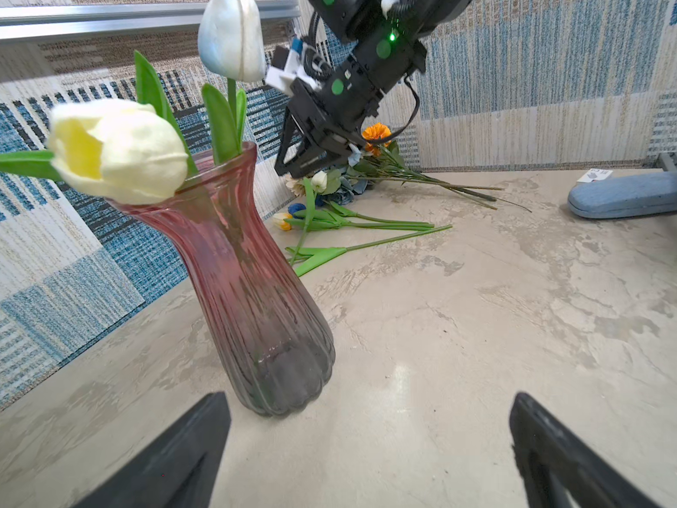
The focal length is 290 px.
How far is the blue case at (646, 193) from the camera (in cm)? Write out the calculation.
True size ≈ 5.2 cm
Edges: (644, 174), (649, 214)
Size in the image = sqrt((649 - 644)^2 + (214 - 174)^2) = 40 px
Distance from the camera = focal length * true size / size in the image = 290 * 5.2 / 40 = 37.7 cm
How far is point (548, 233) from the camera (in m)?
0.403
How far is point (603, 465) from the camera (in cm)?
6.6
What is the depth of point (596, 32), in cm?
47.1
